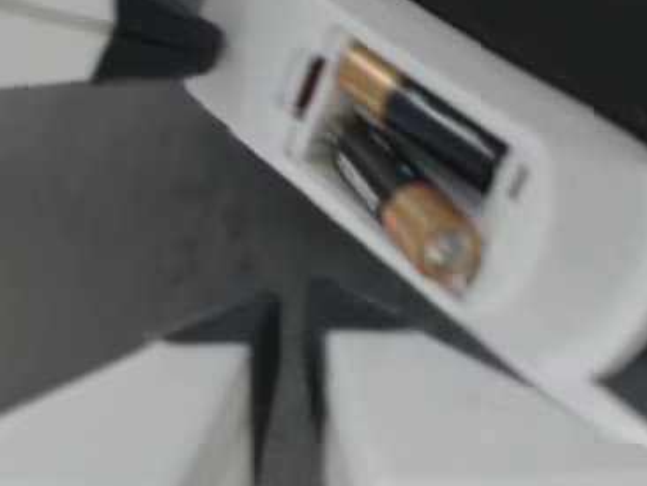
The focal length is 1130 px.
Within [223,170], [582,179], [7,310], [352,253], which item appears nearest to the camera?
[582,179]

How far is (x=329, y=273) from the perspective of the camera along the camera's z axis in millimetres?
283

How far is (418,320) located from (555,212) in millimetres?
63

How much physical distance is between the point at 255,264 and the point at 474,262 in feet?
0.314

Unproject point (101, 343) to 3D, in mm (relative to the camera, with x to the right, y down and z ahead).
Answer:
(-71, 32, 358)

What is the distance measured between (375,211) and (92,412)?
0.162 m

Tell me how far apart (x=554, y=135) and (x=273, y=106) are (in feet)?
0.245

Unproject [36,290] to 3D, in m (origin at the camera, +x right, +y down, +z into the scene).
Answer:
(-0.100, 0.016, 0.387)

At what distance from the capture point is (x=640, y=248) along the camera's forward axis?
0.682 ft

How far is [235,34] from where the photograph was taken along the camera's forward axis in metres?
0.272

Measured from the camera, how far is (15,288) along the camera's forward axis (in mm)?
397

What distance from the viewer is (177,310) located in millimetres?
329

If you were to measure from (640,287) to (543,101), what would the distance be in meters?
0.042

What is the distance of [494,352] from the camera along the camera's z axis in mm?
247

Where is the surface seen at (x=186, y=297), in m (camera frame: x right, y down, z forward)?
(-0.040, 0.016, 0.326)

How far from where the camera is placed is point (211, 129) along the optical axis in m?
0.317

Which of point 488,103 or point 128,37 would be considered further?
point 128,37

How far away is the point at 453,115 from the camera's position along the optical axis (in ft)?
0.750

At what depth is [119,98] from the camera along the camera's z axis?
0.349 metres

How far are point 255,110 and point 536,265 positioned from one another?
0.086 m

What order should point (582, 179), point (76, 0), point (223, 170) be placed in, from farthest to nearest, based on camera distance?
point (223, 170) > point (76, 0) > point (582, 179)

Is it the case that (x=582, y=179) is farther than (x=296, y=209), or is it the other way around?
(x=296, y=209)

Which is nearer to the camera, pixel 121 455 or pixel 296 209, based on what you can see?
pixel 121 455
